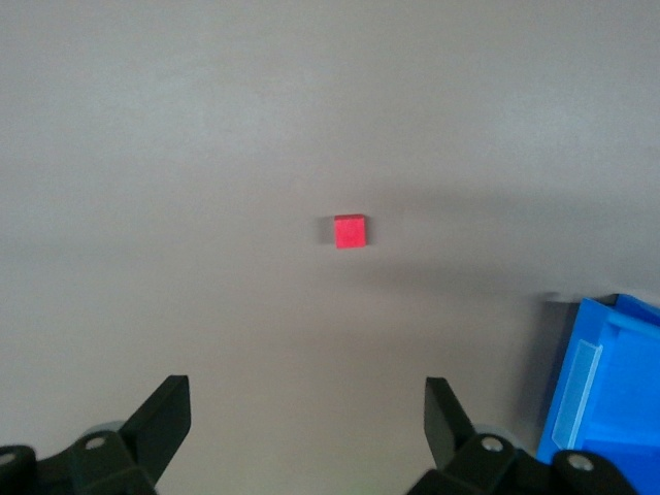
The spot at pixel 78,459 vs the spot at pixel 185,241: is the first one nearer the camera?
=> Yep.
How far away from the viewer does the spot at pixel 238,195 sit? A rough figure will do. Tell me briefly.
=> About 19 inches from the camera.
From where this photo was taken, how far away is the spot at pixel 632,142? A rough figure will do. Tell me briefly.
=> Close to 18 inches.
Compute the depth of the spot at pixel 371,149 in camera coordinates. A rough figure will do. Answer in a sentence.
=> The camera is 18 inches from the spot at pixel 371,149.
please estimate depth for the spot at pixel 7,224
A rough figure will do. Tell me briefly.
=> Close to 19 inches.
